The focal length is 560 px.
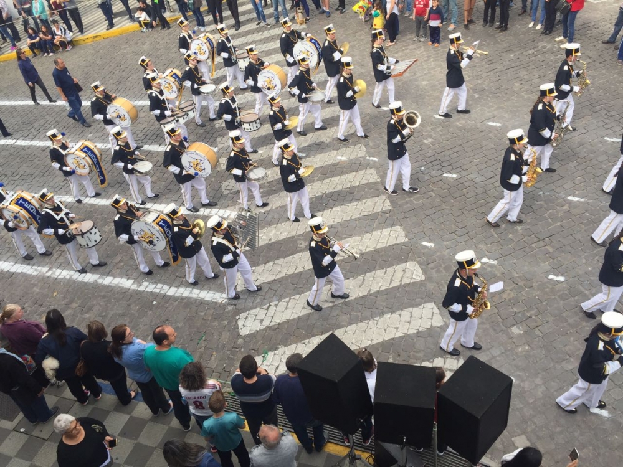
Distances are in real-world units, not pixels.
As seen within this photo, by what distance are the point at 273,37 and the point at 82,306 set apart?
490 inches

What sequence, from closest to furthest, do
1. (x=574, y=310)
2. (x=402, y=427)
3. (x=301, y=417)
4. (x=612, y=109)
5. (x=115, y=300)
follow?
1. (x=402, y=427)
2. (x=301, y=417)
3. (x=574, y=310)
4. (x=115, y=300)
5. (x=612, y=109)

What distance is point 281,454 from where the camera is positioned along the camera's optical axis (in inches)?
236

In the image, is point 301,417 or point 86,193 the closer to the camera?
point 301,417

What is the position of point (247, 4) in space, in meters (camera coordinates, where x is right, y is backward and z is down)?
(-2.58, -22.48, -9.18)

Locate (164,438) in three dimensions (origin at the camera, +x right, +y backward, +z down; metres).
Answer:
(-2.10, -8.00, 2.92)

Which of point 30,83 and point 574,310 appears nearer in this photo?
point 574,310

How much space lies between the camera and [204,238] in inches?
480

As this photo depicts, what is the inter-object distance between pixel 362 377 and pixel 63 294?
25.3 ft

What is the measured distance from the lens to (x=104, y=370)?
303 inches

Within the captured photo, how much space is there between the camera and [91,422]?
6.60 m

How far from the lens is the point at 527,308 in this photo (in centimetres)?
946

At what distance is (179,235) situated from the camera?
1030 cm

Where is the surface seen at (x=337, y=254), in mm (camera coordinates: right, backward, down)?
(476, -10359, 384)

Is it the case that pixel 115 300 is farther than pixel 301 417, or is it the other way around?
pixel 115 300

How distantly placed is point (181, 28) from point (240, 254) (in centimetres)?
1254

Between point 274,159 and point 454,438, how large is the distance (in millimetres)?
9359

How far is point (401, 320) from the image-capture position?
31.6 ft

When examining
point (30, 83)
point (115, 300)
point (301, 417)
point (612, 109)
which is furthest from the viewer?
point (30, 83)

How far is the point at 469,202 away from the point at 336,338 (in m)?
6.73

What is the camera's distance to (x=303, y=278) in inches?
424

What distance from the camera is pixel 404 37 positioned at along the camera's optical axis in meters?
18.4

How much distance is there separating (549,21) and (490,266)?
1008 centimetres
